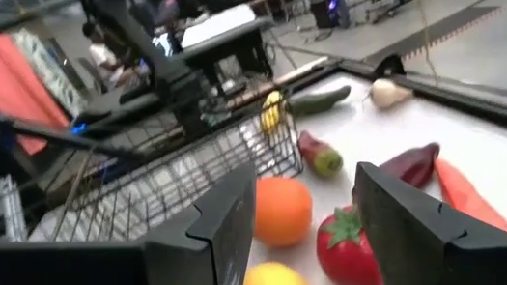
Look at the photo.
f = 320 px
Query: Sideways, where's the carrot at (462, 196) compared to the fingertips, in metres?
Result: 0.156 right
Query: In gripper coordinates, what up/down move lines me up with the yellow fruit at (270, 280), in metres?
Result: 0.147 down
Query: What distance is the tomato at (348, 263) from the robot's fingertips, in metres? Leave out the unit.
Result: 0.161
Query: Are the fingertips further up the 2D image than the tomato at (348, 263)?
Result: yes
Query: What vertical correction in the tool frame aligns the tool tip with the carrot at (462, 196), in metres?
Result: 0.103 down
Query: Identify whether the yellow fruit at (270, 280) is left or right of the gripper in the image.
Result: left
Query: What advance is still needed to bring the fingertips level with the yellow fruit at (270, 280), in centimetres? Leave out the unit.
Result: 9.3
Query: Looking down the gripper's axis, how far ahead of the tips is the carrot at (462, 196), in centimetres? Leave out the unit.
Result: 14.3
